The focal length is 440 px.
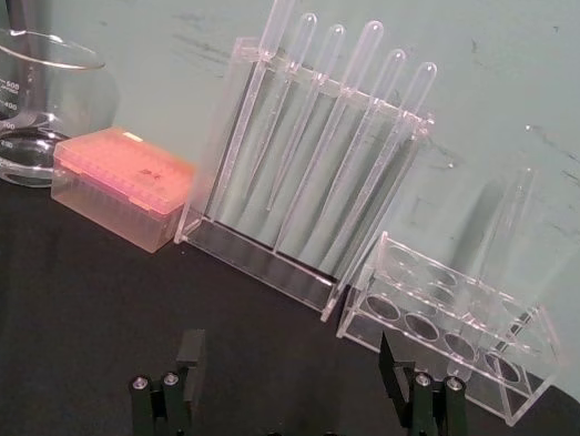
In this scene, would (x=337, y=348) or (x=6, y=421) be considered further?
(x=337, y=348)

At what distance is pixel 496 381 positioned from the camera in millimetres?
382

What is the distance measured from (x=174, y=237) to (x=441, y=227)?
0.24 meters

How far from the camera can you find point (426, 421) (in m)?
0.13

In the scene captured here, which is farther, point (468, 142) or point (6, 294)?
point (468, 142)

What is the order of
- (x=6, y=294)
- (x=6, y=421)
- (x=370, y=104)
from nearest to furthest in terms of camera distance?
(x=6, y=421) → (x=6, y=294) → (x=370, y=104)

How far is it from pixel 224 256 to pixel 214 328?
0.298 feet

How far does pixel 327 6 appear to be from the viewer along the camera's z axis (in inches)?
13.76

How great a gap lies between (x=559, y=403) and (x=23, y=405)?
0.43 metres

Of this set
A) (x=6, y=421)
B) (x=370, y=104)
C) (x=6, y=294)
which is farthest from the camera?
(x=370, y=104)

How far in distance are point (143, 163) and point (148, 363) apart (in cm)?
18.5

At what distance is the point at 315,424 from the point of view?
28.5 cm

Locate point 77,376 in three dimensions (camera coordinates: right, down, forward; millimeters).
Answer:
(-123, 92, 249)

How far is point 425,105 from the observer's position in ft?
1.18

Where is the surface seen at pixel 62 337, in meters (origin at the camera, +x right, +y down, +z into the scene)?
(-0.141, 0.074, 0.267)

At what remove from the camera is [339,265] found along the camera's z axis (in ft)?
1.43

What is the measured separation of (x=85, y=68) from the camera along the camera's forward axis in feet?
1.13

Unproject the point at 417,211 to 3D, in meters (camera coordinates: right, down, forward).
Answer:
(0.114, -0.006, 0.396)

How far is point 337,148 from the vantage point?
1.274 feet

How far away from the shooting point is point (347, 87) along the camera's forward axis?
0.35 m

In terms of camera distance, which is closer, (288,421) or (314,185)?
(288,421)

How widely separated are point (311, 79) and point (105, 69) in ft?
0.72

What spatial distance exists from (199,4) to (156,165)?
0.486ft
